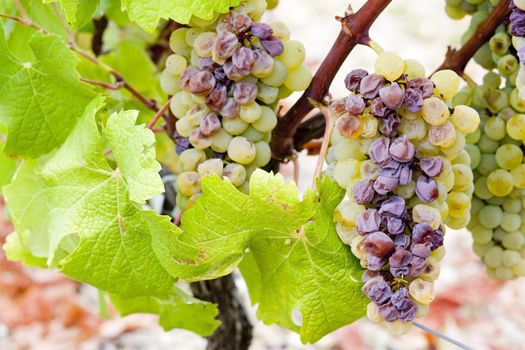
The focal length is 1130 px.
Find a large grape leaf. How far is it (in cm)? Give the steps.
Position in the image: (275, 251)
Edges: (195, 205), (365, 305)
Apparent size = √((365 − 195)² + (305 − 205)²) = 197 px
Actual size ≈ 11.3 cm
Distance = focal length × actual size ÷ apparent size = 1130 × 11.3 ÷ 197 = 64.8 cm
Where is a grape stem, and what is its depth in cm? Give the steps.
Position in the image: (323, 144)
Edges: (314, 189), (327, 108)
Apparent size = √((327 − 314)² + (189 − 108)²) = 82 px
Actual size ≈ 4.8 cm
Distance = focal length × actual size ÷ apparent size = 1130 × 4.8 ÷ 82 = 66.1 cm
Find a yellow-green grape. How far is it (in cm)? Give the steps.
Position in the image: (465, 119)
Edges: (454, 109), (476, 128)
Apparent size = √((476 − 454)² + (128 − 109)²) = 29 px
Actual size ≈ 1.6 cm
Distance = focal length × actual size ÷ apparent size = 1130 × 1.6 ÷ 29 = 62.3 cm
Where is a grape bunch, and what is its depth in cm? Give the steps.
Position in the image: (401, 180)
Edges: (399, 332), (401, 60)
Apparent size = √((401 − 399)² + (332 − 60)²) = 272 px
Actual size ≈ 14.5 cm
Distance = focal length × actual size ÷ apparent size = 1130 × 14.5 ÷ 272 = 60.2 cm
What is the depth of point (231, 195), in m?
0.625
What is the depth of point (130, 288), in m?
0.701
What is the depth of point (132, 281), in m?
0.696
